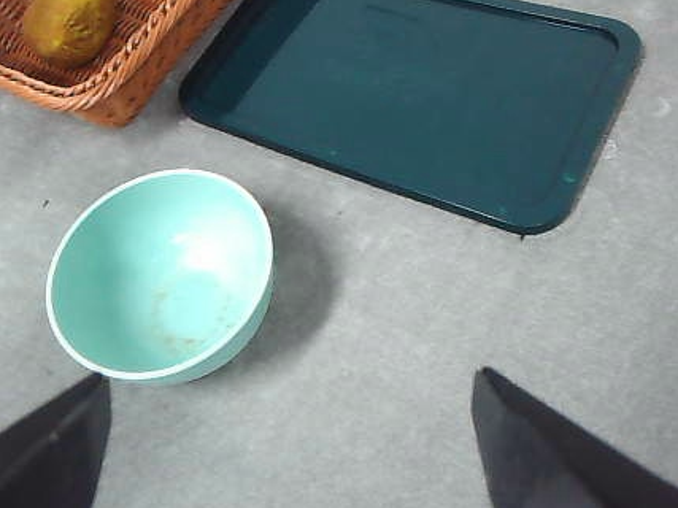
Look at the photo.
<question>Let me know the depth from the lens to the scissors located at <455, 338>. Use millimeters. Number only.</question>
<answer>Not in frame.</answer>
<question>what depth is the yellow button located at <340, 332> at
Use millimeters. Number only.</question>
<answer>Not in view.</answer>
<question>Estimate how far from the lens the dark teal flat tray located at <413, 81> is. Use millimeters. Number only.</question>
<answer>457</answer>
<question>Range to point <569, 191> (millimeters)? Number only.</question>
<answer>399</answer>
